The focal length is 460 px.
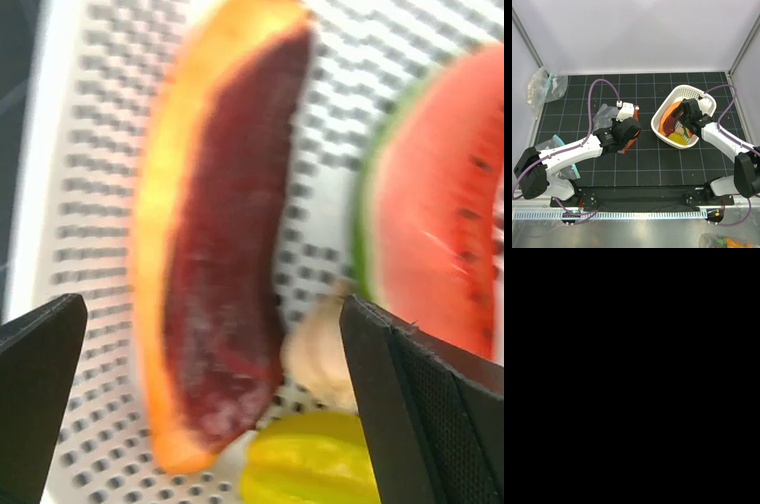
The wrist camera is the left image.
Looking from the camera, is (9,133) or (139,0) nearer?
(139,0)

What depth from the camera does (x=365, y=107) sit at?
237mm

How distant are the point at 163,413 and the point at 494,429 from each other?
0.652ft

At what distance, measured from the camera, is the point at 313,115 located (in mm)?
247

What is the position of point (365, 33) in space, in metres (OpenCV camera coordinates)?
(0.057, -0.111, 0.237)

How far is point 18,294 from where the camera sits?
21.0 cm

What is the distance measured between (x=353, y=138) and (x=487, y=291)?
3.80 inches

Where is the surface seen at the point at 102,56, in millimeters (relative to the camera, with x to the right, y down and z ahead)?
(-71, -93, 216)

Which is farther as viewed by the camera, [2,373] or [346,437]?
[346,437]

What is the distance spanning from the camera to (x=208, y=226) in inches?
9.45

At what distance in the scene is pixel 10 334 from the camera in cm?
10.0

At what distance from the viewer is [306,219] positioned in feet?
0.81

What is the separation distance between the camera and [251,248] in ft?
0.77

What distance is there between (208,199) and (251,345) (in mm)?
78

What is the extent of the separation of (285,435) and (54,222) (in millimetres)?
146

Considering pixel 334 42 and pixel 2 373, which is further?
pixel 334 42

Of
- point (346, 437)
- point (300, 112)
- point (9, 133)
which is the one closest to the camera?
point (346, 437)

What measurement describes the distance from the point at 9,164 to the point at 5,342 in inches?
10.98

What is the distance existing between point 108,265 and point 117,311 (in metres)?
0.03

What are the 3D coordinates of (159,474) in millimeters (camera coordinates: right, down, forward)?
(-51, 122, 249)

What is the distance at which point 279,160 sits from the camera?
233 millimetres

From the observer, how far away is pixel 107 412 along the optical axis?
24.7 centimetres

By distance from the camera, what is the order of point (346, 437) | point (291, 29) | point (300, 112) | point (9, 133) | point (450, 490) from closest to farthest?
point (450, 490) → point (346, 437) → point (291, 29) → point (300, 112) → point (9, 133)
